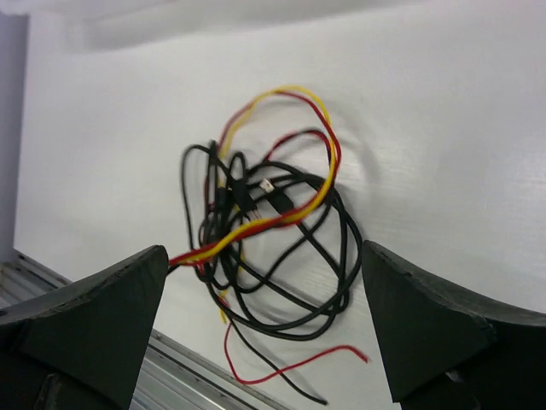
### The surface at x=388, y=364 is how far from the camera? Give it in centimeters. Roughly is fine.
Close to 12 centimeters.

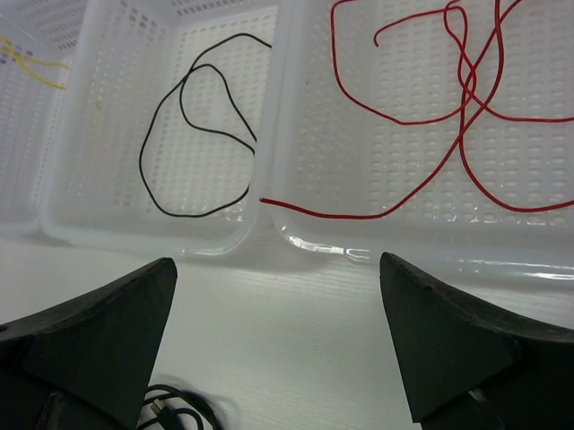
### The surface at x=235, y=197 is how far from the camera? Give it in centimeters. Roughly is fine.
Close to 39 centimeters.

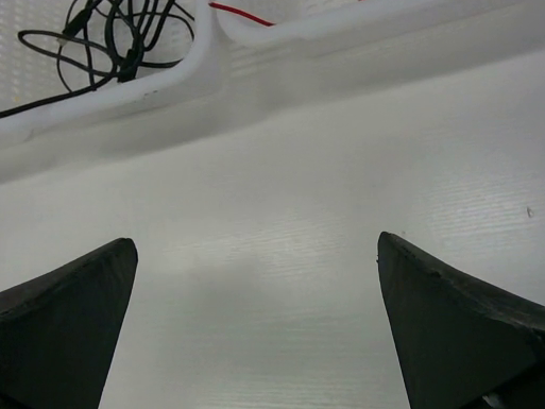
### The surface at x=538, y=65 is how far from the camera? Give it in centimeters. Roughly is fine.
Close to 32 centimeters.

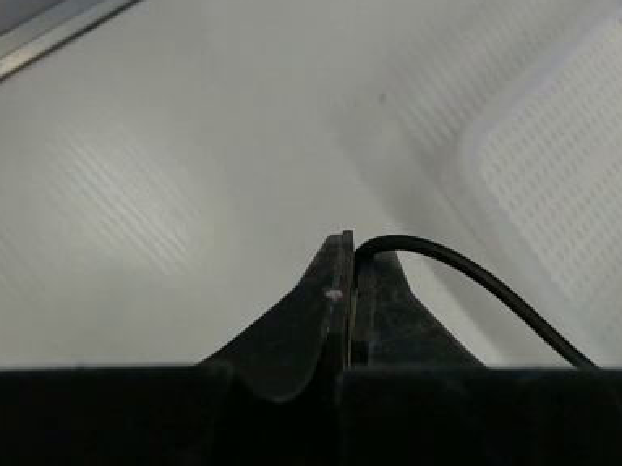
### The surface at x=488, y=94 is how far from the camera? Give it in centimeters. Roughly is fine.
Close to 50 centimeters.

